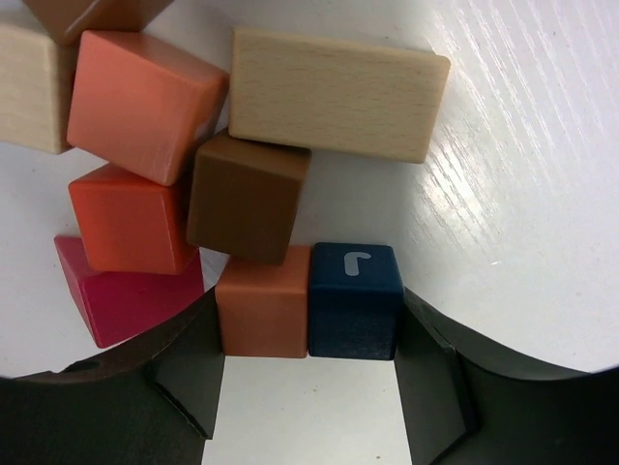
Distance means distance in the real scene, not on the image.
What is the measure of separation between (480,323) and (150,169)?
136 millimetres

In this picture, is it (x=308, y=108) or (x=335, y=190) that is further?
(x=335, y=190)

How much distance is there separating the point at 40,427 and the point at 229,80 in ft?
0.327

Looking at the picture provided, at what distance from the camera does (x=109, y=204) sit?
108 millimetres

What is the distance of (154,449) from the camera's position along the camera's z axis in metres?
0.075

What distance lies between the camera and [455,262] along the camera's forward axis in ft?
0.472

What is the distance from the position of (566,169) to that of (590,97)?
0.074ft

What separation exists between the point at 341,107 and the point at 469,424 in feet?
0.272

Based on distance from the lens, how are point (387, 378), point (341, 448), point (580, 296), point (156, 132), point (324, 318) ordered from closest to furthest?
point (156, 132), point (324, 318), point (580, 296), point (387, 378), point (341, 448)

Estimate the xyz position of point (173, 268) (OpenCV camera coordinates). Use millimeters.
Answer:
(-44, 10, 116)

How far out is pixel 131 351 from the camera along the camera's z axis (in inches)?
3.27

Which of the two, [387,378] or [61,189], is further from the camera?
[387,378]

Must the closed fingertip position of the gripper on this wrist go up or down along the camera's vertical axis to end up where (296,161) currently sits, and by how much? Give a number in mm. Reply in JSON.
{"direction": "up", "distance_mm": 44}

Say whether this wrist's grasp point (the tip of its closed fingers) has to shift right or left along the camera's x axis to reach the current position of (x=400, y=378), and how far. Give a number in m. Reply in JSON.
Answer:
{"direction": "right", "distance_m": 0.031}

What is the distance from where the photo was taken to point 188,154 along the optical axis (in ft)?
0.348

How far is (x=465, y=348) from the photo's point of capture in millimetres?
84

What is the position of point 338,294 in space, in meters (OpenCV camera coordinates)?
(0.006, 0.017, 0.115)

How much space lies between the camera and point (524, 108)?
4.64 inches

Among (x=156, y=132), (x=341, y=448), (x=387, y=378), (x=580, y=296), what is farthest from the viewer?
(x=341, y=448)

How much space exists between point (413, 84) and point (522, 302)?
100 millimetres

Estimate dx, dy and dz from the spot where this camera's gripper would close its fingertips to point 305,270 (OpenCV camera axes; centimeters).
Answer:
(-0.1, -1.1, -2.4)

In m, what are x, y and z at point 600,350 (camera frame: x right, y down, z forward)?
(0.120, 0.048, 0.160)

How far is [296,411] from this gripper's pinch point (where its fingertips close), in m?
0.074

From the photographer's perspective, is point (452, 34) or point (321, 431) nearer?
point (452, 34)

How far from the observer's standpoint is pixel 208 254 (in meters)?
0.148

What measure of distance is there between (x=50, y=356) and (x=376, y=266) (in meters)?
0.162

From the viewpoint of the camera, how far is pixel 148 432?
7.2cm
